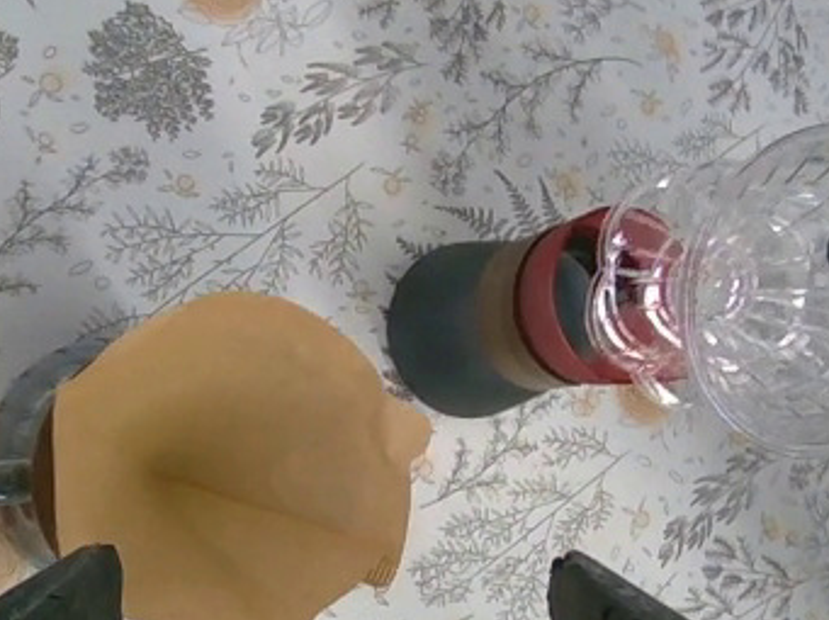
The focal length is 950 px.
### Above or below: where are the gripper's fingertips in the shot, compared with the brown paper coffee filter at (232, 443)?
Below.

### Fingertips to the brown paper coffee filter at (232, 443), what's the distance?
175 mm.

